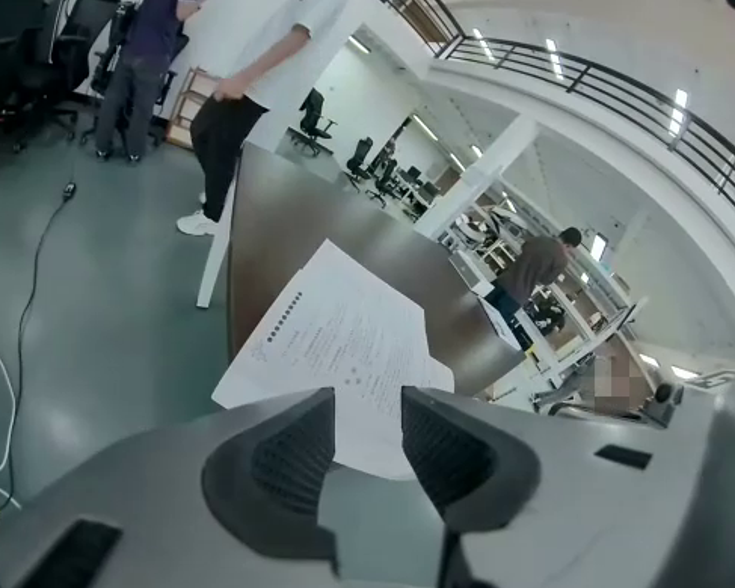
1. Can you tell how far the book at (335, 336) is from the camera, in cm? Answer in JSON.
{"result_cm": 25}
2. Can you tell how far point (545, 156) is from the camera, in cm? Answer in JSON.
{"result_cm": 272}
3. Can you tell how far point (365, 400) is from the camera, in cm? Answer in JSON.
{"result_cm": 23}
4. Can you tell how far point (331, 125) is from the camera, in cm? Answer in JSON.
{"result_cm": 420}
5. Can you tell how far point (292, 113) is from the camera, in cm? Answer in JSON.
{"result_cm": 186}
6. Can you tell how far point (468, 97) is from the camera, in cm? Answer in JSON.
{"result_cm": 258}
